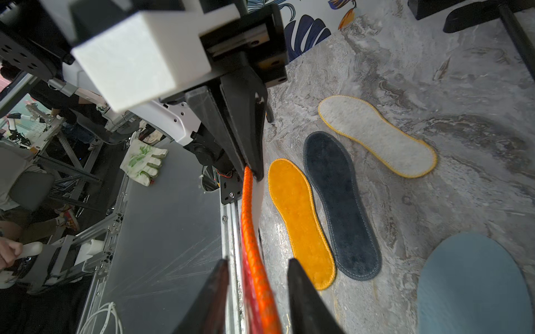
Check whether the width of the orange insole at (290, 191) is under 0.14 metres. Yep
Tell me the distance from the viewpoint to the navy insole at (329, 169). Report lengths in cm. 35.0
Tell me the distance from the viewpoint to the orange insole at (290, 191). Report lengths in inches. 14.5
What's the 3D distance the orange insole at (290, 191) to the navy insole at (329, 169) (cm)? 8.3
